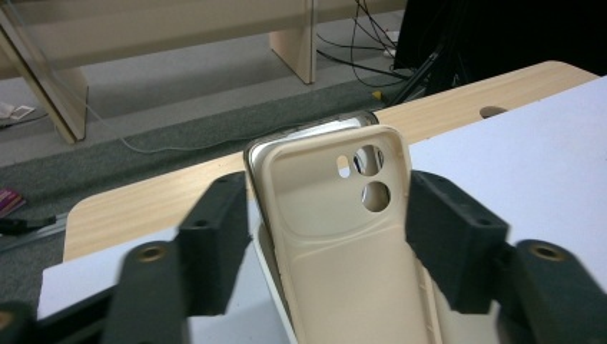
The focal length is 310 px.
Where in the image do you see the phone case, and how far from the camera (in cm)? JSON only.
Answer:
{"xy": [351, 242], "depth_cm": 17.3}

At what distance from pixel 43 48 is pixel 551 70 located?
5.273 ft

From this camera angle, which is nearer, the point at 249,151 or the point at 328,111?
the point at 249,151

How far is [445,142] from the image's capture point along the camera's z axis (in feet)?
1.21

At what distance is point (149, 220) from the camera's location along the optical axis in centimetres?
31.4

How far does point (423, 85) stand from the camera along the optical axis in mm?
1520

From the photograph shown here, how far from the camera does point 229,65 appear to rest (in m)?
1.99

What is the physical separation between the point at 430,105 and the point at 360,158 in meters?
0.34

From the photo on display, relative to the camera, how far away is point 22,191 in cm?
123.8

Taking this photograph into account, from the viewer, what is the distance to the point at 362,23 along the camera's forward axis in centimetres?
215.3

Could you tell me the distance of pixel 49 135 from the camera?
1488 mm

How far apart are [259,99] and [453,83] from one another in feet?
3.20

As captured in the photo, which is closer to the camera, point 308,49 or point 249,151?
point 249,151

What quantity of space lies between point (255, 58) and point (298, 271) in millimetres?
2081

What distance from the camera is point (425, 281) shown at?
0.18m

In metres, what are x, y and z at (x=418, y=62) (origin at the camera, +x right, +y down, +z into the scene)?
(0.569, -0.542, 1.525)

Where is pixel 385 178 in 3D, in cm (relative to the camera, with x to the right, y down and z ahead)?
(4.7, 0.3, 17.7)

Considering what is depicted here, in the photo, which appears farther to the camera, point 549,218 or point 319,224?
point 549,218
